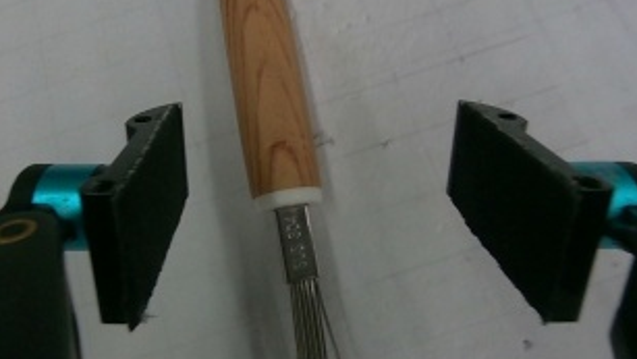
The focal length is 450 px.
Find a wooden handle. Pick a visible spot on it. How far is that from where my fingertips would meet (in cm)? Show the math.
Where the fingertips would meet: pixel (306, 150), depth ≈ 11.2 cm
Wooden handle: pixel (260, 46), depth ≈ 14.0 cm
Forward = object depth - fingertip depth = 14.0 - 11.2 = 2.8 cm
Right of the fingertips ≈ -1.2 cm
Down from the fingertips ≈ -3.0 cm
Total distance = √(forward² + right² + down²) = √(2.8² + (-1.2)² + (-3.0)²) = 4.3 cm
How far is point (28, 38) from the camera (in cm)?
17.3
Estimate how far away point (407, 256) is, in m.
0.14
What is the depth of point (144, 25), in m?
0.17
